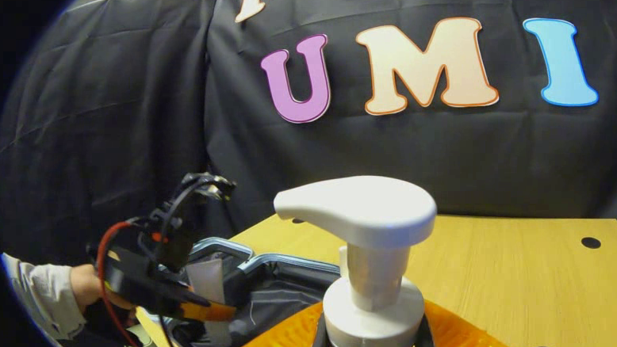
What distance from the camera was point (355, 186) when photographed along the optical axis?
9.0 cm

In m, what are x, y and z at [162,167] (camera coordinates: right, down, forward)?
(-0.625, -0.040, 0.936)

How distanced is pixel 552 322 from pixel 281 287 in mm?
546

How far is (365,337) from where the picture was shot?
80 mm

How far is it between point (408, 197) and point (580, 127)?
2.580 ft

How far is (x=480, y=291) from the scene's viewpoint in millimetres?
343

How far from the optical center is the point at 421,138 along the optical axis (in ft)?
2.15

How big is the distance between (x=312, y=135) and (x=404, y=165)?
0.33 m

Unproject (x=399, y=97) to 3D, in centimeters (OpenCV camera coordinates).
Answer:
(24.8, -25.4, 66.0)

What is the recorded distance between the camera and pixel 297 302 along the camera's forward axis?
0.45 m

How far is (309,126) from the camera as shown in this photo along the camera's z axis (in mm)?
848

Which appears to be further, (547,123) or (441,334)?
(547,123)

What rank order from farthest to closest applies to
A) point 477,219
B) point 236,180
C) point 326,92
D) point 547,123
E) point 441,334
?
1. point 236,180
2. point 326,92
3. point 477,219
4. point 547,123
5. point 441,334

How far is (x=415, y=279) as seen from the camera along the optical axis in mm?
443

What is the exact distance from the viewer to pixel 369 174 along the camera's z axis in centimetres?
77.5

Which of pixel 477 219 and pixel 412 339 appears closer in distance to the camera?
pixel 412 339

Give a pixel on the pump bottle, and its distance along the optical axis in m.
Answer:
(366, 272), 0.082 m

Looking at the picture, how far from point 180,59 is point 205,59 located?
134 mm
